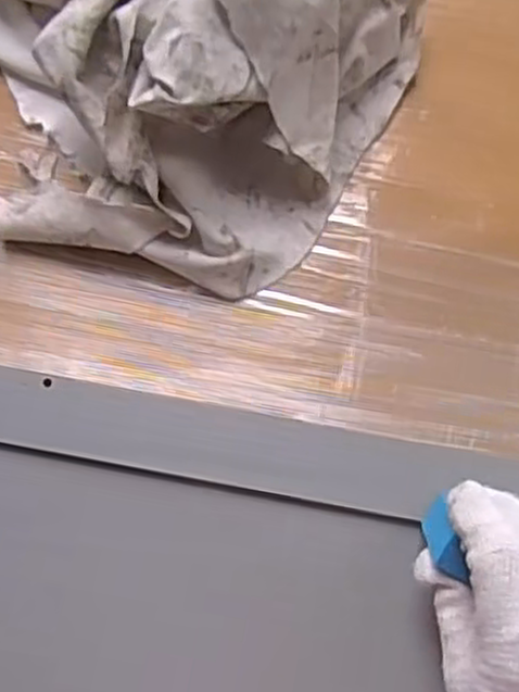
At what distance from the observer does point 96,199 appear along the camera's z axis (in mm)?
454

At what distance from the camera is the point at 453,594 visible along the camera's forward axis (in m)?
0.377

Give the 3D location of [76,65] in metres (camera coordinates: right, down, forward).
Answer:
(-0.093, -0.143, 0.438)

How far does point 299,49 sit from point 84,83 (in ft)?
0.368

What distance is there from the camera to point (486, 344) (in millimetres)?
453

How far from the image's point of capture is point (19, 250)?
48.3 centimetres

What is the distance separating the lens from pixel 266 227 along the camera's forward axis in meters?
0.470

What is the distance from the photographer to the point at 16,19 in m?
0.497

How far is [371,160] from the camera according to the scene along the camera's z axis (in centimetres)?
48.5

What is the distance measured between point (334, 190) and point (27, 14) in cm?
20.7

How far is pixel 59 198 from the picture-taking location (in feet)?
1.506

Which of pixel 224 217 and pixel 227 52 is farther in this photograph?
pixel 224 217

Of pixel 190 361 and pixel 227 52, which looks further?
pixel 190 361

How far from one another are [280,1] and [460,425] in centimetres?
23.4

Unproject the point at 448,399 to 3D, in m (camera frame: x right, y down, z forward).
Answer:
(0.102, 0.029, 0.449)

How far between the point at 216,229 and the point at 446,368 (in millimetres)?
145

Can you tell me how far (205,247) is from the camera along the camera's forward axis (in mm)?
460

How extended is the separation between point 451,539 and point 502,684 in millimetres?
65

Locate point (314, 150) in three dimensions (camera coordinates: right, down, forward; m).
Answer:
(0.030, -0.105, 0.457)

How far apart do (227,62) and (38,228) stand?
0.446 feet

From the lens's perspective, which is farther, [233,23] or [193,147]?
[193,147]
